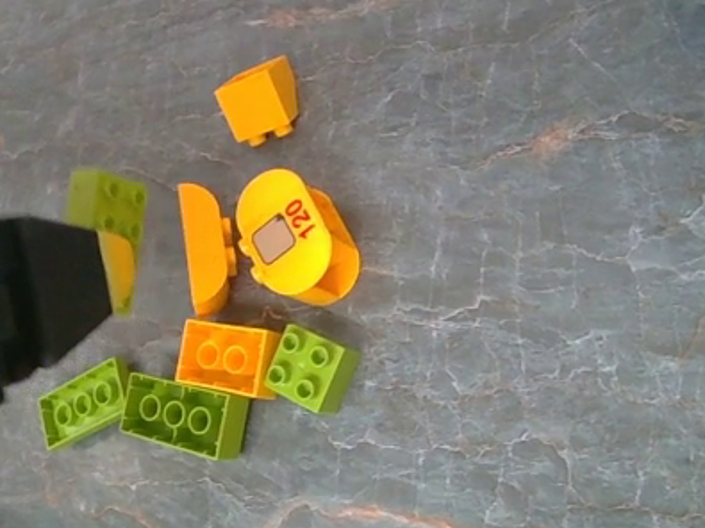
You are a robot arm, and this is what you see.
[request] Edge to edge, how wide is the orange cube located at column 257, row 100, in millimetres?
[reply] 39 mm
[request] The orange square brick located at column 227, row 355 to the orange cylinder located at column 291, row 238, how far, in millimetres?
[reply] 65 mm
